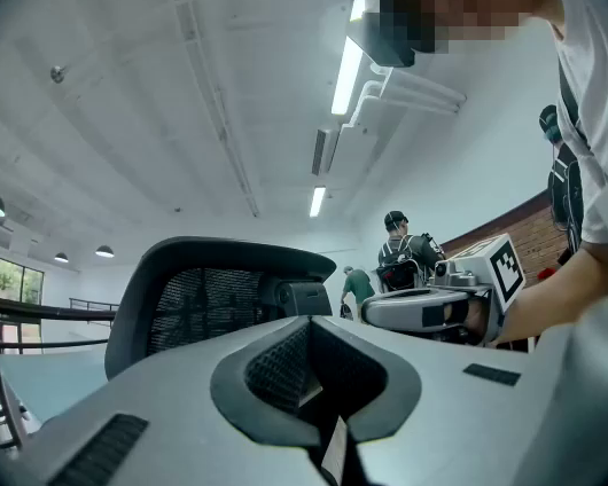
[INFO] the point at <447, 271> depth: 17.1 cm.
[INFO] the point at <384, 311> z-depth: 13.3 cm.
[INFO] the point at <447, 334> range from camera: 11.9 cm.
